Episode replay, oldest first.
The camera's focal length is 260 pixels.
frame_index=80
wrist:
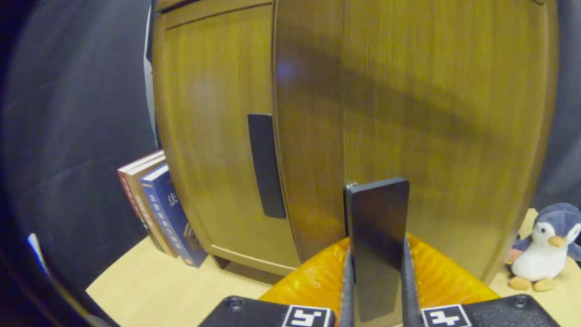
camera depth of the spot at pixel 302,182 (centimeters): 16
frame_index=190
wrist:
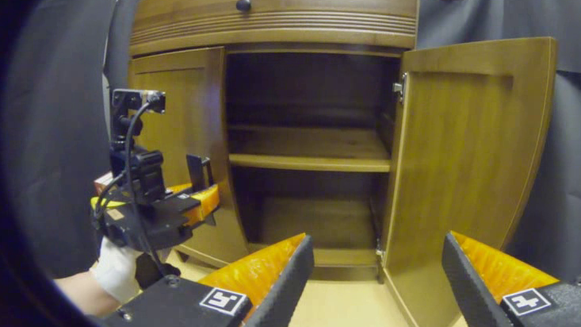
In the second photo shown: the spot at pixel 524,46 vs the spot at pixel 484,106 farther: spot at pixel 484,106
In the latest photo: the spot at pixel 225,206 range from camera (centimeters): 47
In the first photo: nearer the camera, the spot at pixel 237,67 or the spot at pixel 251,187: spot at pixel 237,67
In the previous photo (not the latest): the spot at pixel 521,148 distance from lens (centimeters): 18
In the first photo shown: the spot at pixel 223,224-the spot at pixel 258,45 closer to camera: spot at pixel 258,45
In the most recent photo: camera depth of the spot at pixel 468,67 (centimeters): 17
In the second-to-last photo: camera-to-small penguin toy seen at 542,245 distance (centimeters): 26
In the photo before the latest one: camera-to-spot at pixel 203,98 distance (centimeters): 33
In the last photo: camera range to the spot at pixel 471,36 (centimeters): 70
